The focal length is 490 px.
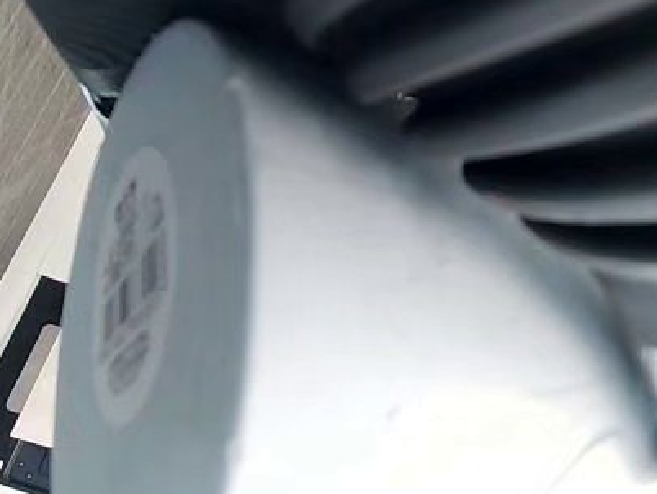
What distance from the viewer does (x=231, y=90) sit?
63 mm

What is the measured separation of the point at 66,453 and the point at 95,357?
0.74 inches

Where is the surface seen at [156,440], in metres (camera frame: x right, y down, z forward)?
(-0.022, 0.025, 0.066)

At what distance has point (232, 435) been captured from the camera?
0.06 meters

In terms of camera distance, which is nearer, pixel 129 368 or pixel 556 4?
pixel 556 4

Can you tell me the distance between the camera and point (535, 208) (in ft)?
0.22

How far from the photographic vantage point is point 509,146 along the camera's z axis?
61 millimetres

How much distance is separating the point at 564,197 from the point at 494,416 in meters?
0.03

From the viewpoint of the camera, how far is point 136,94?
0.08 m

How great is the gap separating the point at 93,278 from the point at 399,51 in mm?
64

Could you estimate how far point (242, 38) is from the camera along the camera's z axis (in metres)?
0.07

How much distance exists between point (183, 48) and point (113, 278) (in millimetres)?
38

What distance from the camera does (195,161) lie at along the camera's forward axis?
67 mm

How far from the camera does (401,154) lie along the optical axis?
0.07 metres

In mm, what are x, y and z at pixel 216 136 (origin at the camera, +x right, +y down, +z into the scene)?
(-14, -15, 64)

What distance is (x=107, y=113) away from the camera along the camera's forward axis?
0.10 metres

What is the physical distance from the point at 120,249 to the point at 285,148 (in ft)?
0.12

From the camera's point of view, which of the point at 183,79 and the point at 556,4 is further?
the point at 183,79

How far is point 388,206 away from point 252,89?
0.076 feet

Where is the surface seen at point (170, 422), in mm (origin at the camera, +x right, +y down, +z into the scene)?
(-20, 22, 64)
